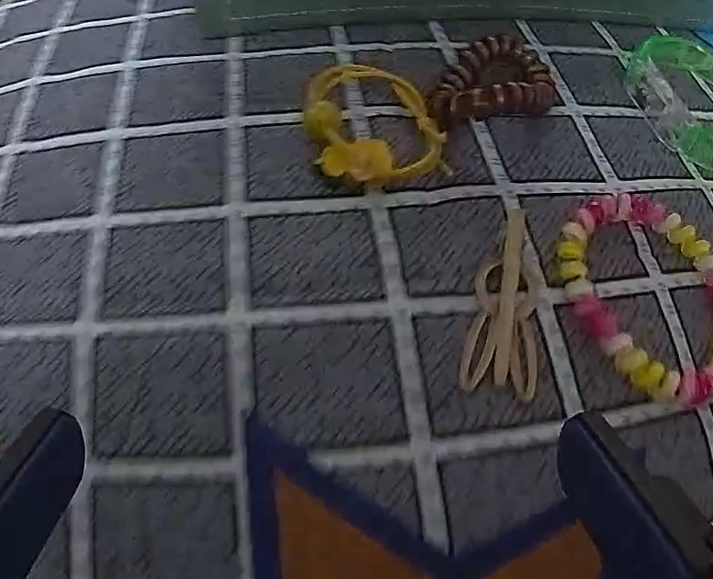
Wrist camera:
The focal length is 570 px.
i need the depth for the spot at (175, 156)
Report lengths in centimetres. 17.8 cm
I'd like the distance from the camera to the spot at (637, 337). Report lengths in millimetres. 153 mm
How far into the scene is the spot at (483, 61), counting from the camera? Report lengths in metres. 0.193 m
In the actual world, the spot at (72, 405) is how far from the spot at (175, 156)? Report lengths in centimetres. 8.9 cm
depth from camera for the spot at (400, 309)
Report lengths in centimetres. 15.4 cm
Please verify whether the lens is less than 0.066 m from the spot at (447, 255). no
